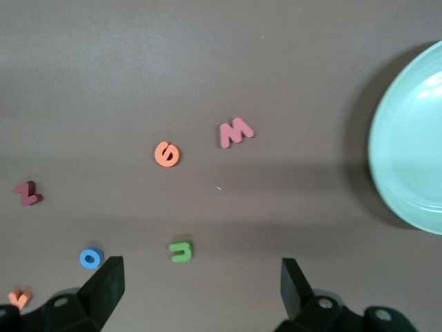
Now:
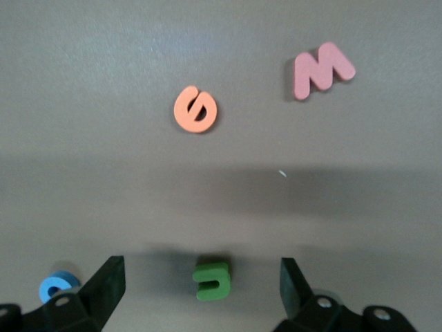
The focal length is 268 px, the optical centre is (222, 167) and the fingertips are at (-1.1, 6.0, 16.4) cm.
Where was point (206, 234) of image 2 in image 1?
[176, 223]
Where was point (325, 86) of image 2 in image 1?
[237, 140]
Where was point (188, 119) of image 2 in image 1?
[163, 159]
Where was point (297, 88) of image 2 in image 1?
[222, 142]
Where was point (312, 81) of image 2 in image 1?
[230, 138]
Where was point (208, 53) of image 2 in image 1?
[172, 122]
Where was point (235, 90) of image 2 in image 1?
[189, 142]
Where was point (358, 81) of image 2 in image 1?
[256, 137]
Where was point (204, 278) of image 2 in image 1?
[175, 248]
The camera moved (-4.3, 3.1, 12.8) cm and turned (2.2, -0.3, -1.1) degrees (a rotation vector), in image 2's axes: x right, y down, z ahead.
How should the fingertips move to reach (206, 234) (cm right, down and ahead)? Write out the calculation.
In image 1: (176, 223)
Lens distortion: small
Corrected for the turn = (176, 223) rotated by (-2.2, 0.3, 1.1) degrees = (176, 233)
Shift in x = 176 − 206 = -30 px
Pixels from centre = 176 − 222 = -46 px
Depth = (focal length × move right − pixels from centre × move ahead) / shift = (268 × (-4.3) − (-46) × 12.8) / (-30) = (-1152.4 − (-588.8)) / (-30) = -563.6 / (-30) = 18.8 cm
Right of the camera = (x − centre x) × depth / focal length = (206 − 222) × 18.8 / 268 = -1.1 cm
Down from the camera = (y − centre y) × depth / focal length = (234 − 167) × 18.8 / 268 = 4.7 cm
Offset = (right, down, depth) − fingertips = (-1.1, 4.7, 18.8) − (-1.1, 6.0, 16.4) = (0.0, -1.3, 2.4) cm
Between the fingers? no
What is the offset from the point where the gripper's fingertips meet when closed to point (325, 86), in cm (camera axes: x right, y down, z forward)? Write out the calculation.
In image 1: (237, 140)
Lens distortion: small
Corrected for the turn = (237, 140) rotated by (-2.2, 0.3, 1.1) degrees = (239, 151)
Shift in x = 239 − 325 = -86 px
Pixels from centre = 239 − 222 = 17 px
Depth = (focal length × move right − pixels from centre × move ahead) / shift = (268 × (-4.3) − 17 × 12.8) / (-86) = (-1152.4 − 217.6) / (-86) = -1370 / (-86) = 15.9 cm
Right of the camera = (x − centre x) × depth / focal length = (325 − 222) × 15.9 / 268 = 6.1 cm
Down from the camera = (y − centre y) × depth / focal length = (86 − 167) × 15.9 / 268 = -4.8 cm
Offset = (right, down, depth) − fingertips = (6.1, -4.8, 15.9) − (-1.1, 6.0, 16.4) = (7.2, -10.8, -0.5) cm
Between the fingers? no
